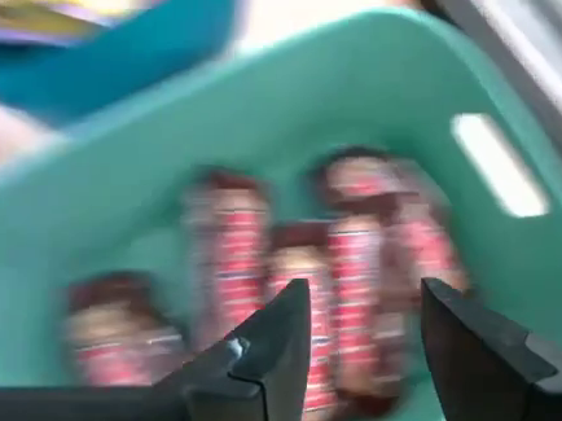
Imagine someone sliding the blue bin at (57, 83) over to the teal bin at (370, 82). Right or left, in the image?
right
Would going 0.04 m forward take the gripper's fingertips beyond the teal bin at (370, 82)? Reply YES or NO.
NO
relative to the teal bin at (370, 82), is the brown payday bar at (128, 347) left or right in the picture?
left
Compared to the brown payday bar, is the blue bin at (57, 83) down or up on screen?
up
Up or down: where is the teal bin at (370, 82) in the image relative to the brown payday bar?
up
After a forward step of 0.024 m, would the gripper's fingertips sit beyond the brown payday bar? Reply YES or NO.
NO
